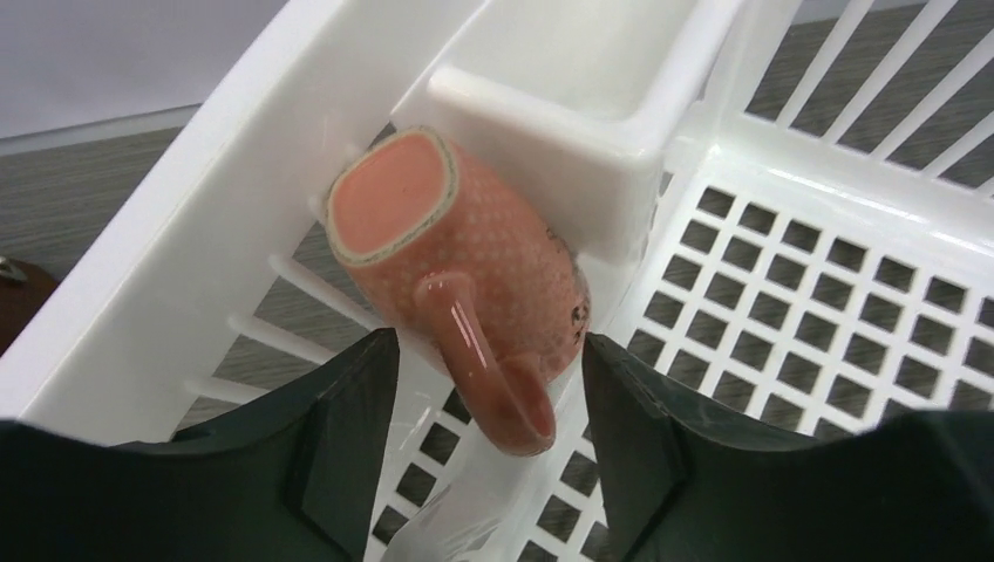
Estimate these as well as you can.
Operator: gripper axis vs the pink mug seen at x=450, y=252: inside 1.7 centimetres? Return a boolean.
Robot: false
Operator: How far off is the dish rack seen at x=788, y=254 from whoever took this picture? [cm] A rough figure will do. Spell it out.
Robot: twenty-two centimetres
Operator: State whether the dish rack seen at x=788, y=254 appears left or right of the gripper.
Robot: right
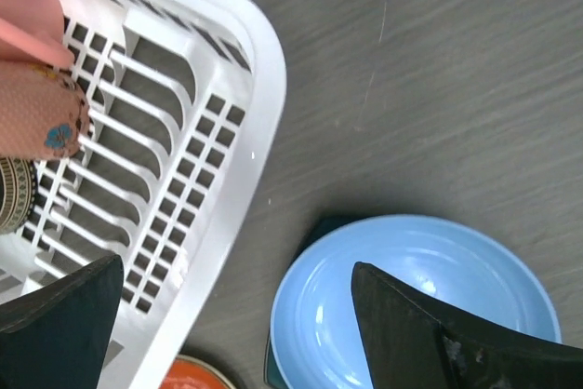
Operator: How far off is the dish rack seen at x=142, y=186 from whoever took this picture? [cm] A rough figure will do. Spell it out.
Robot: thirty-seven centimetres
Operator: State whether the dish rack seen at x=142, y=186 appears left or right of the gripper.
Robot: left
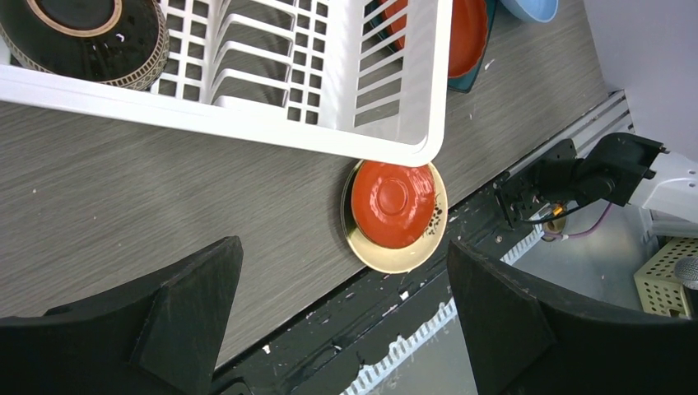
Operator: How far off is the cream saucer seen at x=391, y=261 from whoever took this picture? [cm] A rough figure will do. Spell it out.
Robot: forty-two centimetres
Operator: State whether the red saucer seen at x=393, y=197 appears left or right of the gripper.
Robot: right
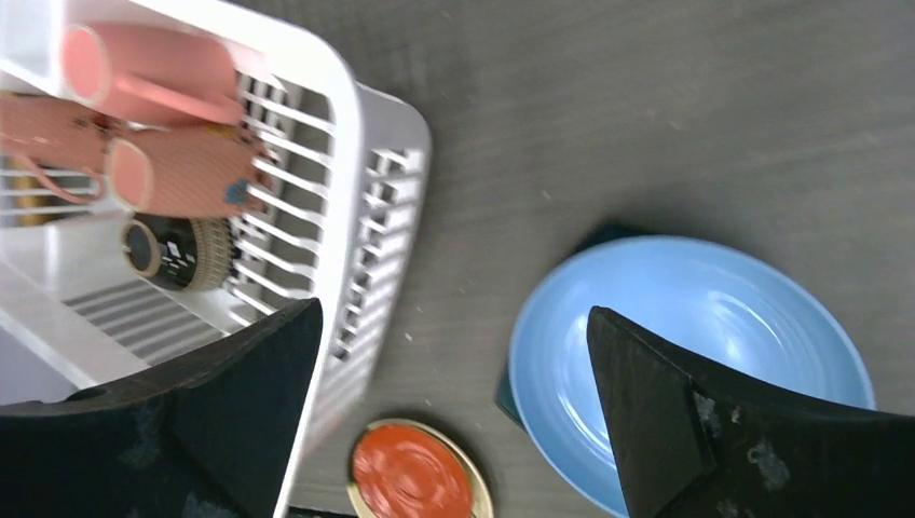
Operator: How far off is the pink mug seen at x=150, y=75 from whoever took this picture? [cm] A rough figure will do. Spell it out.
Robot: thirty-five centimetres
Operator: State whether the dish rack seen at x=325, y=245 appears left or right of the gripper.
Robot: left
